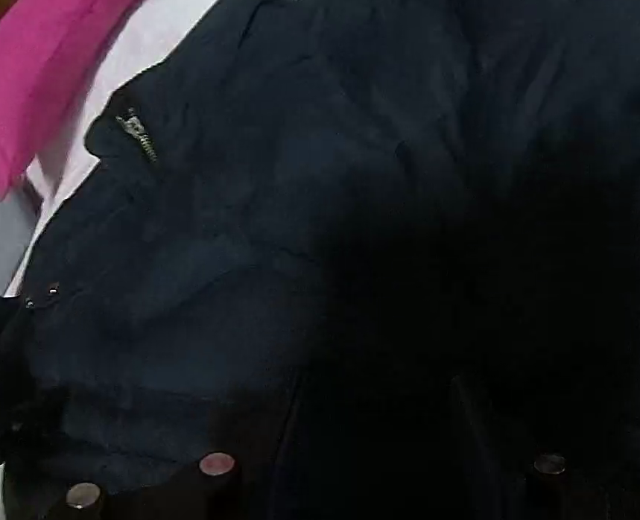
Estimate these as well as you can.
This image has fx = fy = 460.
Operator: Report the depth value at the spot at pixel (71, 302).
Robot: 10.0 inches
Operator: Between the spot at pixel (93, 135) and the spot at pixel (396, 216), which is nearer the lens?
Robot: the spot at pixel (396, 216)
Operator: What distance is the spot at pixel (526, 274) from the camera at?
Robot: 4.1 inches
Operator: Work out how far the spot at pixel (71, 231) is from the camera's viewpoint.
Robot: 12.9 inches
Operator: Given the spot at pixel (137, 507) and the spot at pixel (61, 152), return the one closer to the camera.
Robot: the spot at pixel (137, 507)
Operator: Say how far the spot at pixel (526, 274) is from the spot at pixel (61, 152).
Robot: 25.4 inches
